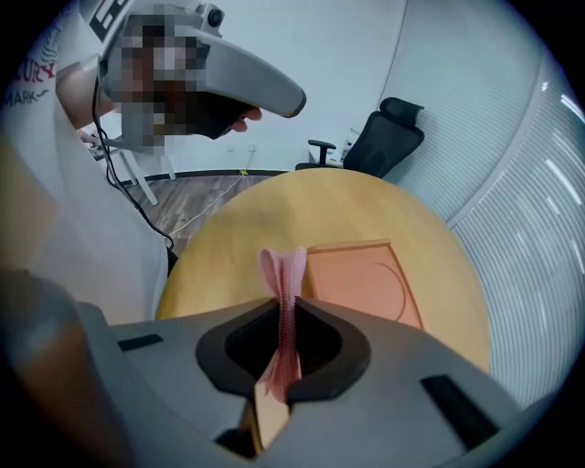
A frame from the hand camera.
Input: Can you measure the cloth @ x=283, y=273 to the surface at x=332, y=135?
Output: As the crow flies, the cloth @ x=283, y=273 to the surface at x=332, y=135 is 176.3cm.
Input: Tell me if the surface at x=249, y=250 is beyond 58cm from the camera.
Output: no
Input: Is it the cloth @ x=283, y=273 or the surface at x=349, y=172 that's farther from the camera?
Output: Between the surface at x=349, y=172 and the cloth @ x=283, y=273, the one that lies farther from the camera is the surface at x=349, y=172.
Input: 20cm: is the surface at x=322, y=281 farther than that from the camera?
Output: no
